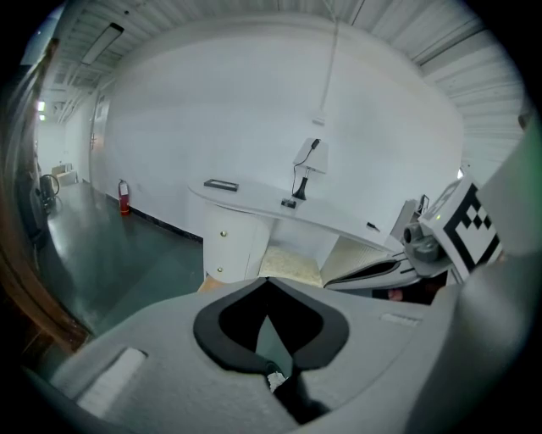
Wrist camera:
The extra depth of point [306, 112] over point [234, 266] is 12.3cm.
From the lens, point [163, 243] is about 111.4cm away.
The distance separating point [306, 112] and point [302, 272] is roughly 106.4cm.
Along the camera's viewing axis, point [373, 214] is 89.5cm out.
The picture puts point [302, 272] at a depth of 66.5cm.
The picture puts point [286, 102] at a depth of 75.2cm.
